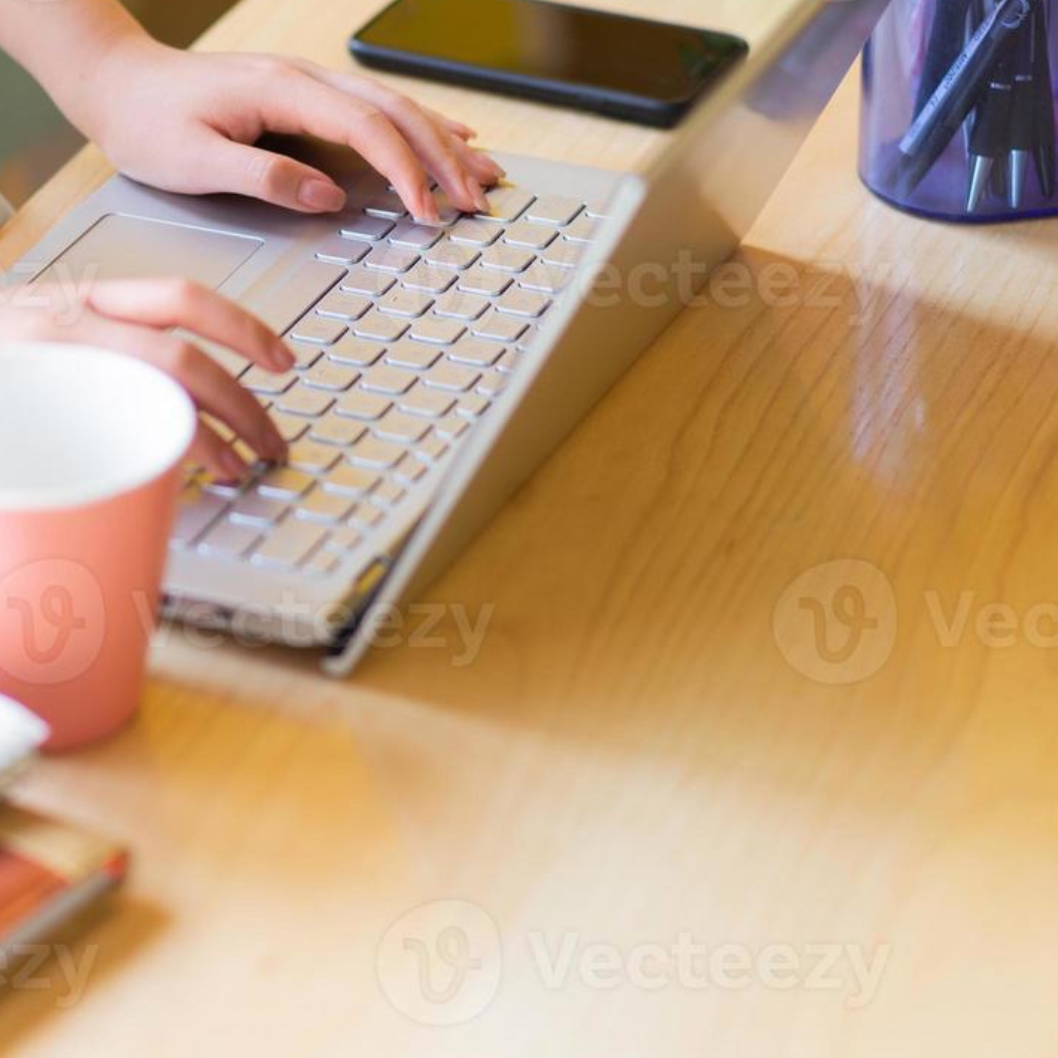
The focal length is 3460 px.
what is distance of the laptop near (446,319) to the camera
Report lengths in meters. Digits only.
1.080

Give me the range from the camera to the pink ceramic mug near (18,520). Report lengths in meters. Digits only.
0.885

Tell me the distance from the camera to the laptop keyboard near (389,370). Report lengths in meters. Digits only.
1.055

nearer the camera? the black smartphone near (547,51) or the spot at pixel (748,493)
spot at pixel (748,493)

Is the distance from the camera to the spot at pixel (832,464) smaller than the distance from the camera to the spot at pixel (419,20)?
Yes.

